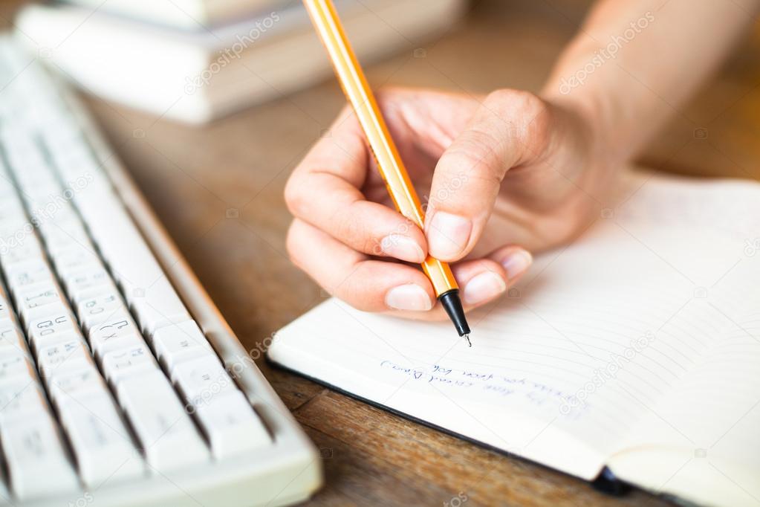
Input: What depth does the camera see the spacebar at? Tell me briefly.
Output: About 35.2cm from the camera.
